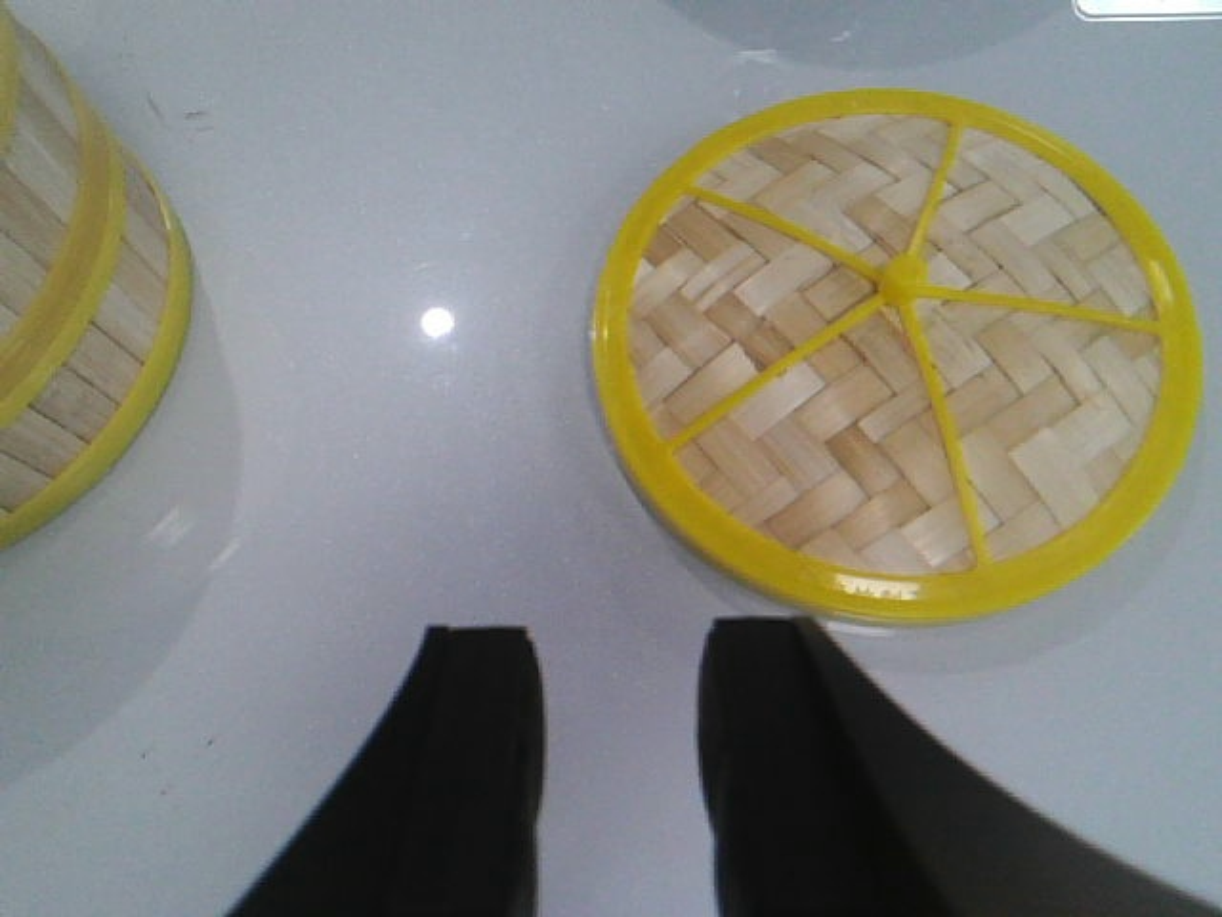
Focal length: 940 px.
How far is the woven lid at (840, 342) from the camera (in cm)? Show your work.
Physical size ≈ 21.5 cm
Edge pixels: (600, 293), (1192, 416)
Size in the image = sqrt((1192 - 600)^2 + (416 - 293)^2) = 605 px
Distance = focal length * physical size / size in the image = 940 * 21.5 / 605 = 33.4 cm
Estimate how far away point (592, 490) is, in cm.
35.6
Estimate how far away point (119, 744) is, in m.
0.33
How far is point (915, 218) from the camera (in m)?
0.35
